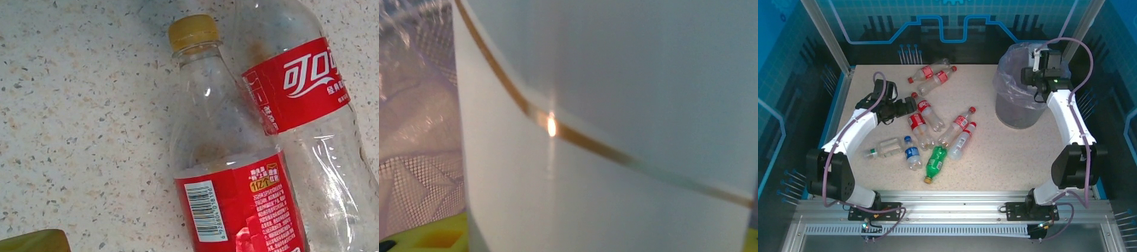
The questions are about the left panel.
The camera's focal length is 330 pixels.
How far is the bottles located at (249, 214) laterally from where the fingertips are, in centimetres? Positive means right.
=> +0.9
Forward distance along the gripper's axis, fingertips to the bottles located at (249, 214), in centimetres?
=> 6.8
